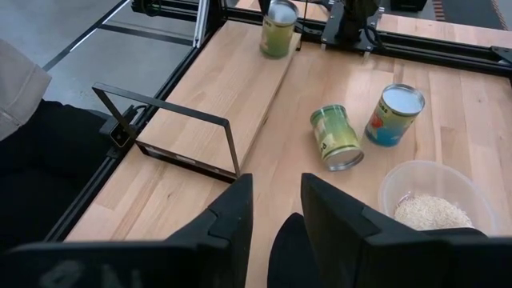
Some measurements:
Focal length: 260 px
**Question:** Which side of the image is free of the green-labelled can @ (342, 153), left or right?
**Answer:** Left.

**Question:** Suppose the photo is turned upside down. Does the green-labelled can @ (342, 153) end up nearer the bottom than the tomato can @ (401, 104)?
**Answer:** No.

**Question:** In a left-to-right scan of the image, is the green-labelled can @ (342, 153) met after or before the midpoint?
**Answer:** After.

